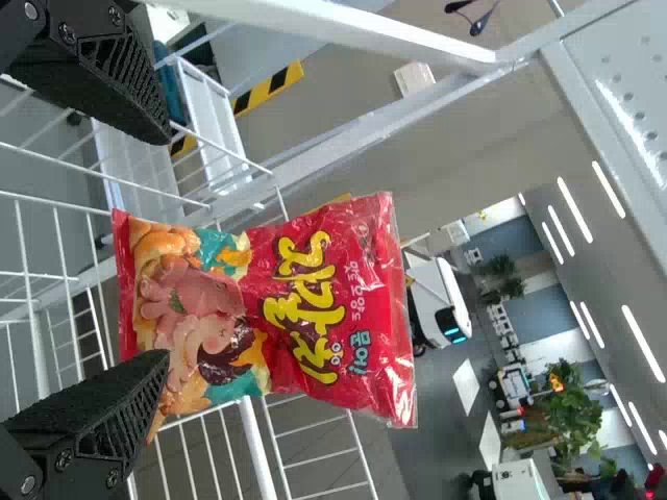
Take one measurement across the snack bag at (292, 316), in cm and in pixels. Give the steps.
Actual size ≈ 20.5 cm
Edge pixels: (120, 328), (405, 309)
Apparent size = √((405 - 120)² + (328 - 309)²) = 286 px
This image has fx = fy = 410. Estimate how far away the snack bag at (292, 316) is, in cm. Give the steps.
Distance from the camera = focal length × actual size / apparent size = 410 × 20.5 / 286 = 29.4 cm
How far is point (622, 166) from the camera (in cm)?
27.7
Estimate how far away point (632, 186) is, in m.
0.273
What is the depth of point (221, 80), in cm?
184.2
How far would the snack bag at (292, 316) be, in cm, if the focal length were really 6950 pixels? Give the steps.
Distance from the camera = focal length × actual size / apparent size = 6950 × 20.5 / 286 = 498.2 cm
